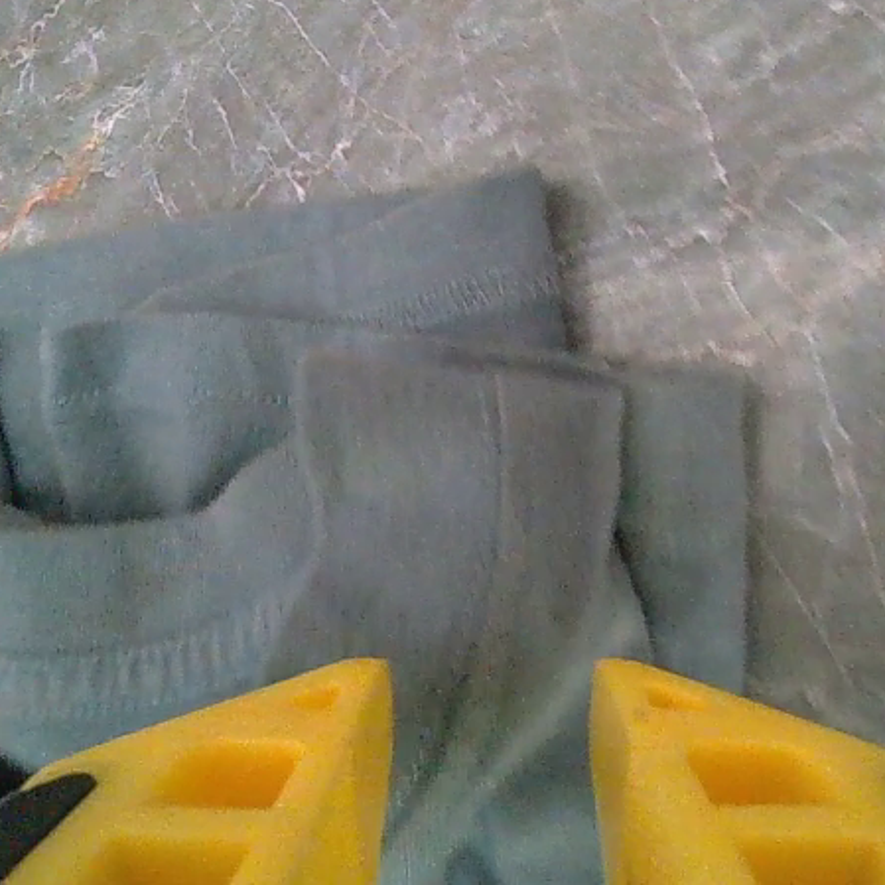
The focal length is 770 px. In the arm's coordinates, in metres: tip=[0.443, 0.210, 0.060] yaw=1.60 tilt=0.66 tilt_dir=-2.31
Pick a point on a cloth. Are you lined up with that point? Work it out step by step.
Cloth: at (182, 466)
Going straight down, the gripper lands at: (553, 654)
Gap right in the picture ≈ -0.080 m
Gap up in the picture ≈ 0.022 m
Picture right, in the arm's axes = (cos(yaw), sin(yaw)) = (cos(1.60), sin(1.60)) = (-0.029, 1.000)
Picture up, in the arm's axes = (-sin(yaw), cos(yaw)) = (-1.000, -0.029)
Move = gap right · picture right + gap up · picture up = -0.080 · (-0.029, 1.000) + 0.022 · (-1.000, -0.029) = (-0.020, -0.081) m
New position = tip + move = (0.443, 0.210) + (-0.020, -0.081) = (0.423, 0.129) m
Length of the move = √((-0.020)² + (-0.081)²) = 0.083 m
Lined up (within 0.02 m)? 0.083 ≥ 0.02, so no
